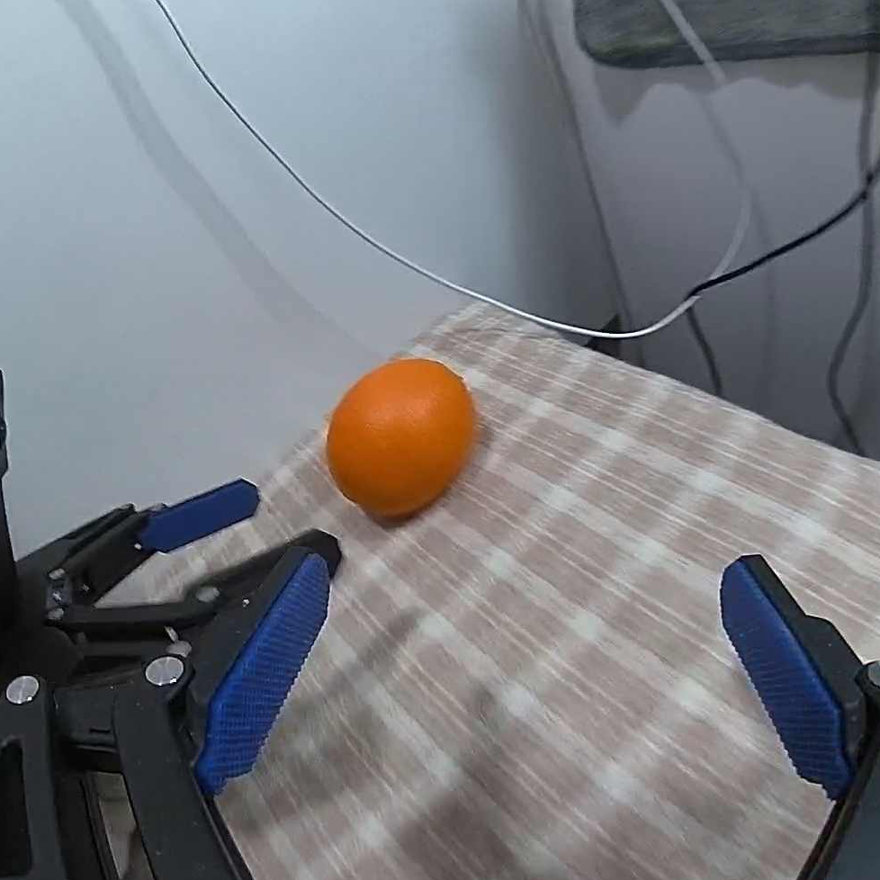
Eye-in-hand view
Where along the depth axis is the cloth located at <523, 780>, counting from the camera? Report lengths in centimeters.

approx. 15.4 centimeters

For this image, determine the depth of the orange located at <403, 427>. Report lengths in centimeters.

approx. 22.6 centimeters

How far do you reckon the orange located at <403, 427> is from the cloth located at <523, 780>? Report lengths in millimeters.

approx. 145 millimeters

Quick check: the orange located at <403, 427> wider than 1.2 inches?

yes

